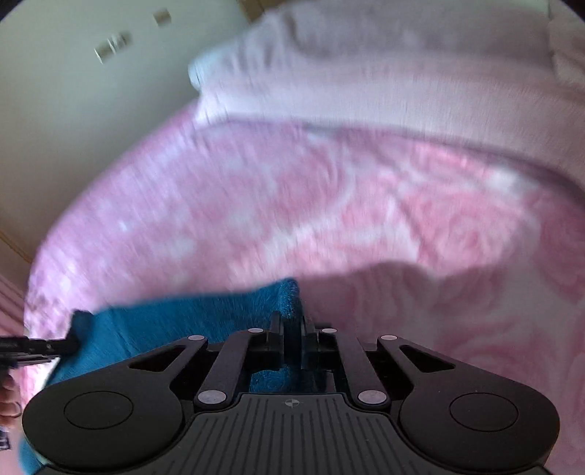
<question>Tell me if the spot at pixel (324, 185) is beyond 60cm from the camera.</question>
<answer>No</answer>
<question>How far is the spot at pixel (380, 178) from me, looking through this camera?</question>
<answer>About 26.8cm</answer>
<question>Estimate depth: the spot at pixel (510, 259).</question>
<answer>About 15.3cm</answer>
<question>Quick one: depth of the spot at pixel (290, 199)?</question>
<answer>About 30.3cm</answer>
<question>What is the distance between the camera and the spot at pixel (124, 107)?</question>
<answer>About 111.2cm</answer>
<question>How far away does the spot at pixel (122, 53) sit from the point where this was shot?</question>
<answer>About 93.1cm</answer>
